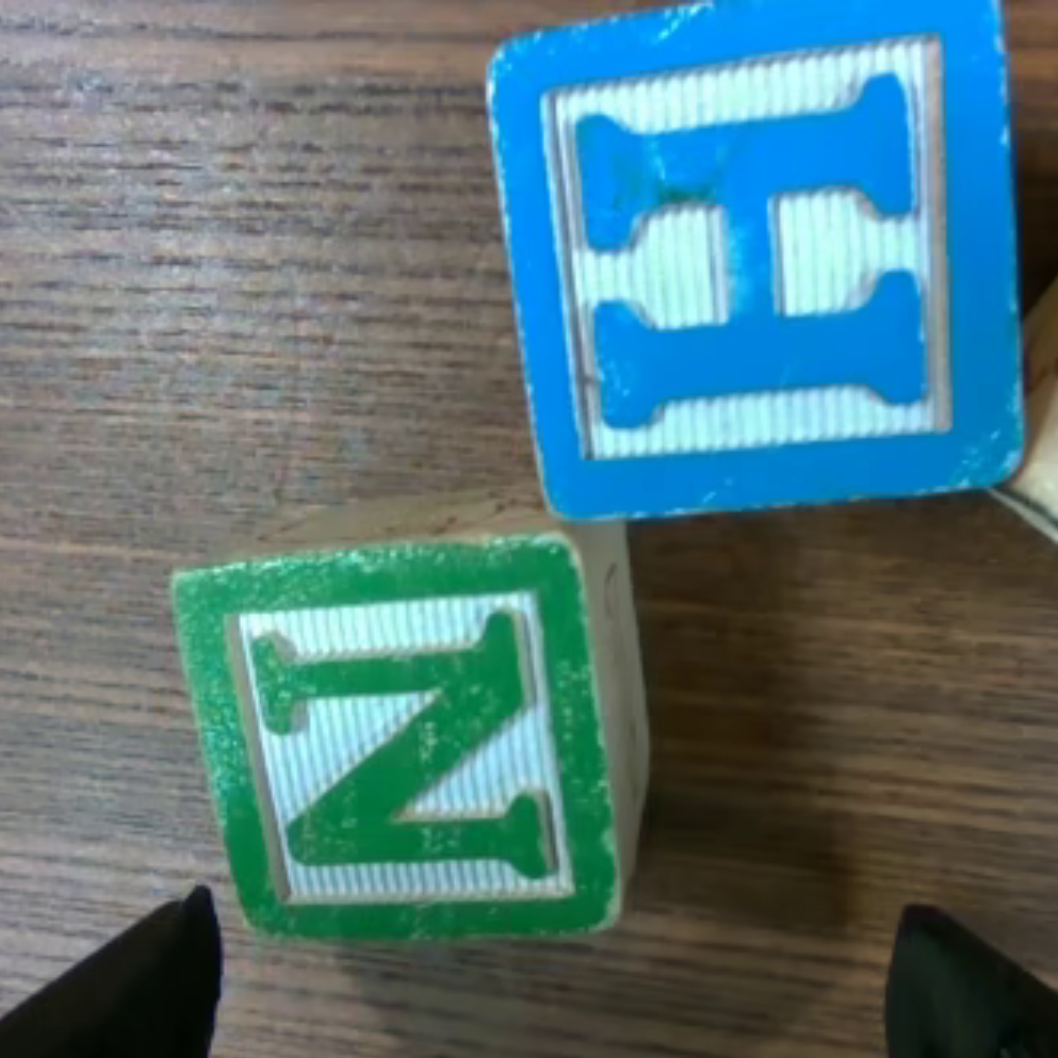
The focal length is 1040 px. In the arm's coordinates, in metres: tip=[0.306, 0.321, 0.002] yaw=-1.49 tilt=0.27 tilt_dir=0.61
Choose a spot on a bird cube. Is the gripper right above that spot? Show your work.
Bird cube: pixel (759, 145)
Where the gripper would land: (568, 886)
Gap right in the picture ≈ 0.015 m
Gap up in the picture ≈ 0.065 m
Picture right, in the arm's axes = (cos(yaw), sin(yaw)) = (cos(-1.49), sin(-1.49)) = (0.081, -0.997)
Picture up, in the arm's axes = (-sin(yaw), cos(yaw)) = (0.997, 0.081)
Move = gap right * picture right + gap up * picture up = 0.015 * (0.081, -0.997) + 0.065 * (0.997, 0.081) = (0.066, -0.010) m
Goal = tip + move = (0.306, 0.321) + (0.066, -0.010) = (0.372, 0.311) m
Distance to move = sqrt(0.066^2 + (-0.010)^2) = 0.067 m
Lined up (within 0.02 m)? 0.067 >= 0.02, so no
